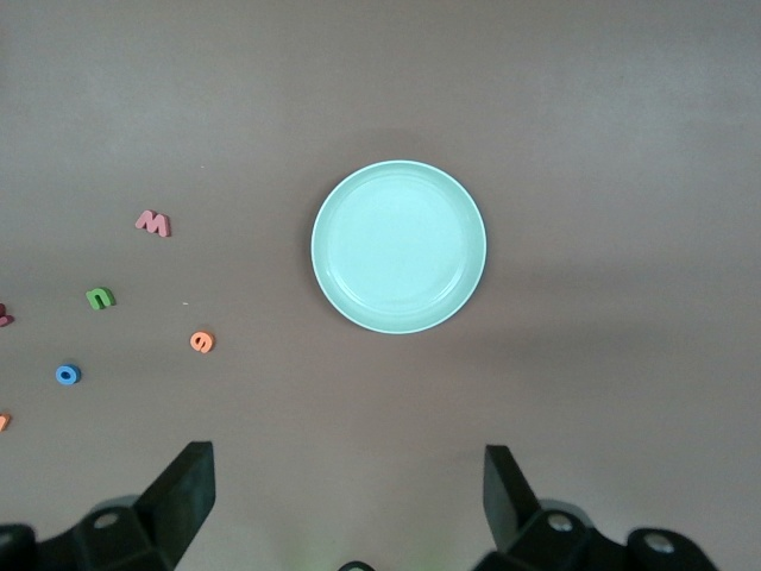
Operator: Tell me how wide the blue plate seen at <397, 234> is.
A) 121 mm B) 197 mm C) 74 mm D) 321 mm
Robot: B
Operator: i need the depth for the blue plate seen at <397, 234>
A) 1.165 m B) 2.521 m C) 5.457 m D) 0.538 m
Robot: D
